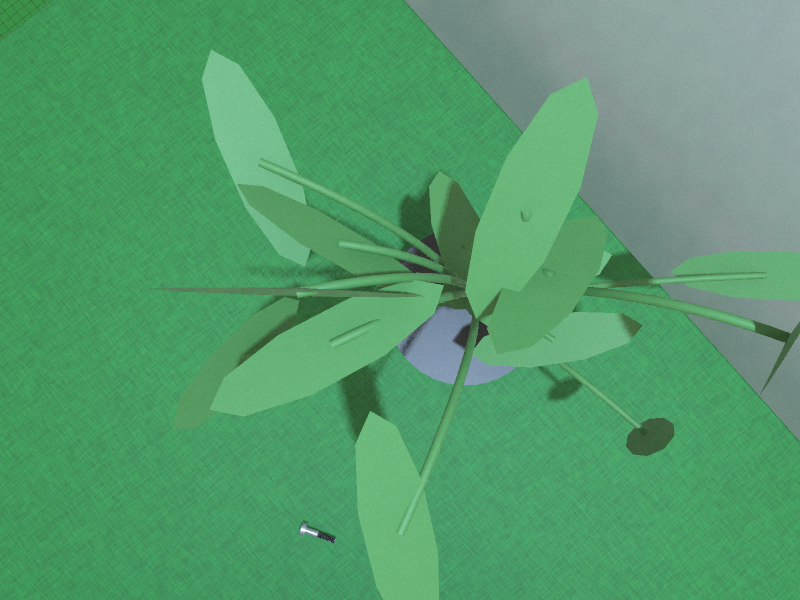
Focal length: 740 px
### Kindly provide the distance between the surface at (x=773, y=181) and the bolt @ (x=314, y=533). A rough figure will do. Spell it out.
Four hundred sixty-seven millimetres.

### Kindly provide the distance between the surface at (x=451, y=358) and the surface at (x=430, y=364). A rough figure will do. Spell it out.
Sixteen millimetres.

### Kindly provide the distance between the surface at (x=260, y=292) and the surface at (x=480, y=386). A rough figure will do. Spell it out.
Four hundred seven millimetres.

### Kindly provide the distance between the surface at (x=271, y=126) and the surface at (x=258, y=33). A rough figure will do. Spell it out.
Three hundred ninety-two millimetres.

